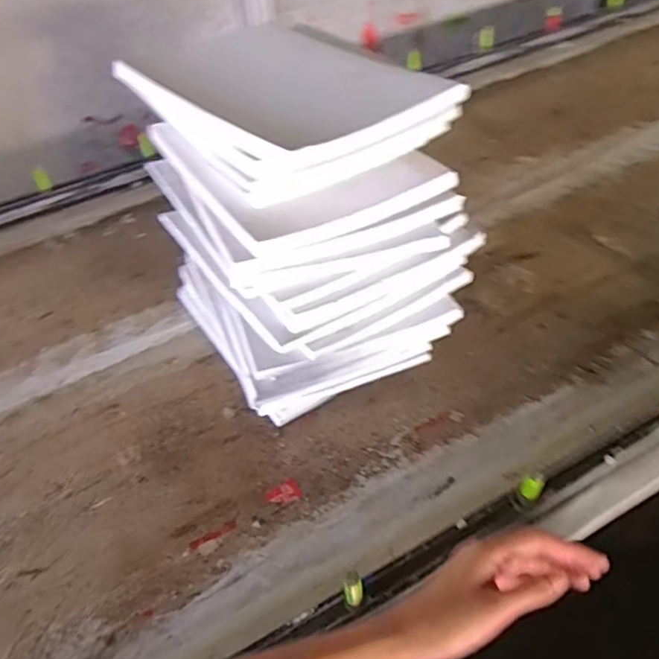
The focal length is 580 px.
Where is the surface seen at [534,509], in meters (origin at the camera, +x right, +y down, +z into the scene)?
(0.191, 0.168, 0.539)

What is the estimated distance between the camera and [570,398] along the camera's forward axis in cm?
65.3

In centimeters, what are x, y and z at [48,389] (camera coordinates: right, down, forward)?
(-35.2, 7.6, 72.9)

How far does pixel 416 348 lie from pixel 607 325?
271mm

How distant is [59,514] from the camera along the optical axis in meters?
0.604

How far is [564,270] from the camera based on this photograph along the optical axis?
79.9 cm

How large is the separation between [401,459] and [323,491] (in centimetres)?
9.0

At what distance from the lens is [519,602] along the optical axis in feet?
1.175

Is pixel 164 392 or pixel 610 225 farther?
pixel 610 225

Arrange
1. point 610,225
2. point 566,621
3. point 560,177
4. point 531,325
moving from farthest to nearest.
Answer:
point 566,621, point 560,177, point 610,225, point 531,325

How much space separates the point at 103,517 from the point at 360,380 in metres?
0.305

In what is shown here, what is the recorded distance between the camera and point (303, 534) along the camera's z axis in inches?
22.37

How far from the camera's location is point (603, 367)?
683mm

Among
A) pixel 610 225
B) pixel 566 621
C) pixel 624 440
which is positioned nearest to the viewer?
pixel 624 440

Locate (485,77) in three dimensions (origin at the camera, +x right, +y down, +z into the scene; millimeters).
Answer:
(324, -524, 1218)

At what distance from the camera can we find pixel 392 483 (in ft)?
1.955

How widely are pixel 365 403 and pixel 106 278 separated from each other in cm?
45.6

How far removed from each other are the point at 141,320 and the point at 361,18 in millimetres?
1034

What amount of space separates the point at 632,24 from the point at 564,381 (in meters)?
1.071

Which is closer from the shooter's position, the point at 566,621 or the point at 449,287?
the point at 449,287

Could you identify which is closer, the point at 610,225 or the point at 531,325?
the point at 531,325

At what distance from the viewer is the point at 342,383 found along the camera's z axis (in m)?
0.630

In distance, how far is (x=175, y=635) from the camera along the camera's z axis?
514 mm
